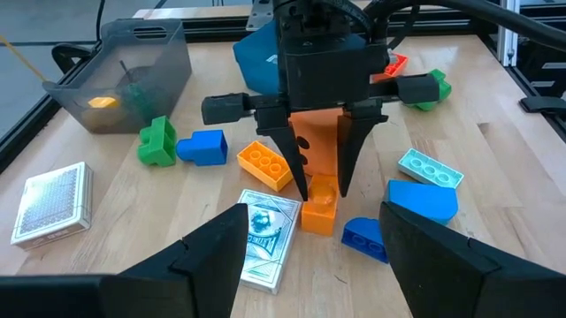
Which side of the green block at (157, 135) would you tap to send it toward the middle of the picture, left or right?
left

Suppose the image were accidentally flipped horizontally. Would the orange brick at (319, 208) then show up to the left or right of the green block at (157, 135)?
left

